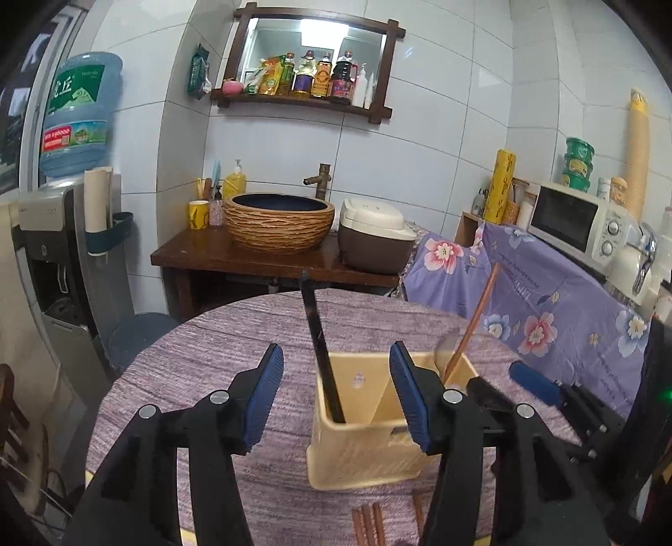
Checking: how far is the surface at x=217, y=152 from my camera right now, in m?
Approximately 0.941 metres.

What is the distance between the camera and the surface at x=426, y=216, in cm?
Approximately 120.0 centimetres.

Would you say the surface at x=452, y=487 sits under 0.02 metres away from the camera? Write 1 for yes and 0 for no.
0

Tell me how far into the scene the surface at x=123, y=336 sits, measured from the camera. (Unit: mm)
Approximately 638 millimetres.

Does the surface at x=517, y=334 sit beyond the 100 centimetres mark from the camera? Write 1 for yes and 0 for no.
0

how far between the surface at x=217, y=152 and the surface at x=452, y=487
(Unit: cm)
Approximately 122.0 centimetres.

